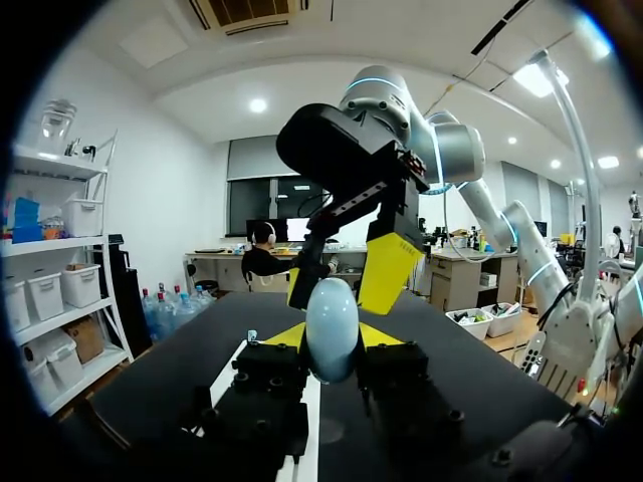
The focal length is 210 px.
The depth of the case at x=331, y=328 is 0.1 metres.
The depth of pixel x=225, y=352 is 0.3 metres.
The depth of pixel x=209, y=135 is 2.5 metres.
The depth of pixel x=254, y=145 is 3.0 metres.
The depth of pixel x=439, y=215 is 2.9 metres.
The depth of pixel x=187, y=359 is 0.3 metres.
